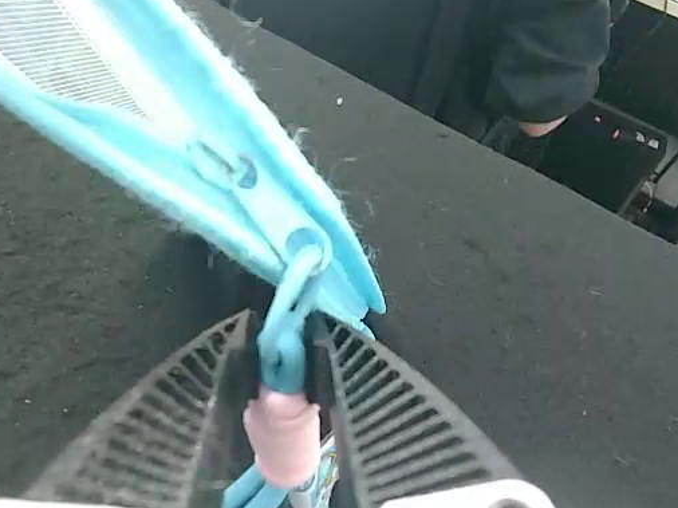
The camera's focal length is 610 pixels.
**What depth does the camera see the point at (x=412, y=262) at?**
roughly 32.7 centimeters

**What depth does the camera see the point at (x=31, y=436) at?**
roughly 21.0 centimeters

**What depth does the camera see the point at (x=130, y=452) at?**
roughly 8.9 centimeters

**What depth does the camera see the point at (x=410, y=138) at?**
roughly 42.4 centimeters

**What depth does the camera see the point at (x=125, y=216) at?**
roughly 29.5 centimeters

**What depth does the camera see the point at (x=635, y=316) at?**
roughly 34.5 centimeters

